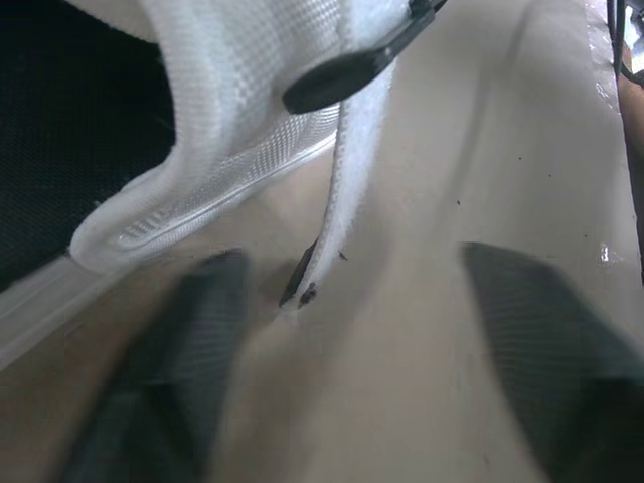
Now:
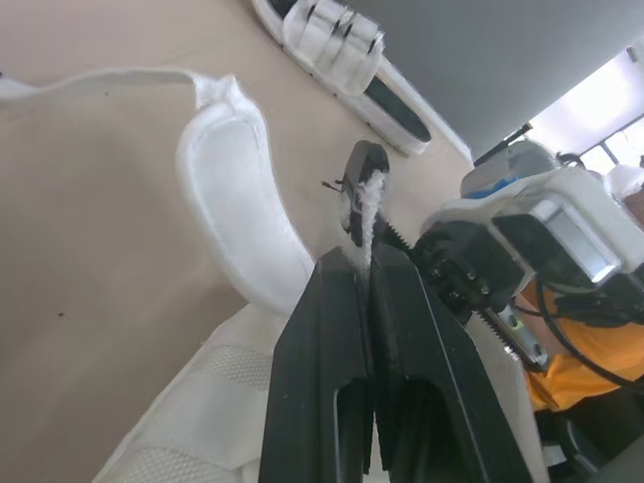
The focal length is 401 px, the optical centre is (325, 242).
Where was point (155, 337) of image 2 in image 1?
out of view
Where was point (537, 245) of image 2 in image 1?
out of view
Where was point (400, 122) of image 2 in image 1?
out of view
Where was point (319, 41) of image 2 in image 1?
out of view
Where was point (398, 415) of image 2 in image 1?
on the gripper
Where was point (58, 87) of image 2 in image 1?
out of view
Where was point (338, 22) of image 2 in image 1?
out of view
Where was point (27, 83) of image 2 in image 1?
out of view
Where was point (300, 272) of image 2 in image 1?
out of view
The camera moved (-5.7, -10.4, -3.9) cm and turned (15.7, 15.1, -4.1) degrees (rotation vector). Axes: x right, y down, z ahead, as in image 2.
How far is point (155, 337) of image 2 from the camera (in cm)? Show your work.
Match in image 1: out of view, so can't triangulate
Depth by eye ≈ 14.9 cm
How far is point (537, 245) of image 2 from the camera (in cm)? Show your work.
Match in image 1: out of view, so can't triangulate
Depth by eye ≈ 16.4 cm
